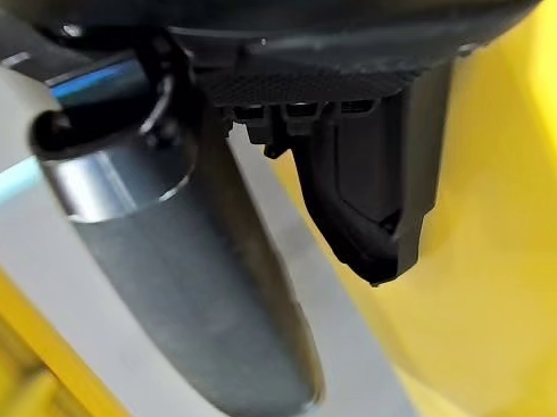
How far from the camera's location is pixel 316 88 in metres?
0.069

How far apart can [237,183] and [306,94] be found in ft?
0.076

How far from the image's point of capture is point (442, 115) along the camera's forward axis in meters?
0.208

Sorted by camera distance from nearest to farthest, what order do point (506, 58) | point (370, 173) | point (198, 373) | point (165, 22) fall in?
point (165, 22) < point (198, 373) < point (506, 58) < point (370, 173)

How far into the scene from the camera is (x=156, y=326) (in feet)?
0.231

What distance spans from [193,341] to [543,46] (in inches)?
7.29

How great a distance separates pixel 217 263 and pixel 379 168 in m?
0.203

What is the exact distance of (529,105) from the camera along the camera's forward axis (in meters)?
0.173

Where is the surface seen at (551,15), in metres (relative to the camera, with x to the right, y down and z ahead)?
(0.112, -0.079, 0.147)

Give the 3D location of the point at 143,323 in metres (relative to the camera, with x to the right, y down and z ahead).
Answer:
(-0.029, 0.024, 0.071)

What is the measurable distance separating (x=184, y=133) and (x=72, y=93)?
1.8 cm

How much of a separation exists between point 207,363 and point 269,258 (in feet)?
0.093

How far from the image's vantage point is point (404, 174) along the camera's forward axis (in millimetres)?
220

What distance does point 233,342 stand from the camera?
7.6 centimetres

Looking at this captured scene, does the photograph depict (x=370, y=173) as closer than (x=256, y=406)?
No

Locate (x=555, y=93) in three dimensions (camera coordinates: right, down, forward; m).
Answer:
(0.125, -0.051, 0.161)

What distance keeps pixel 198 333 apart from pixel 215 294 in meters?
0.011

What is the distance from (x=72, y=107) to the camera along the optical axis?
54 millimetres

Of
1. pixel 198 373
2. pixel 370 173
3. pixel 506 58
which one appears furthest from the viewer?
pixel 370 173

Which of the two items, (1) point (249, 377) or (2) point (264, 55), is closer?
(2) point (264, 55)

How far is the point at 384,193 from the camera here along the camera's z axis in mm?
248

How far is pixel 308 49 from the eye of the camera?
50 millimetres

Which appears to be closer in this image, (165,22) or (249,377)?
(165,22)
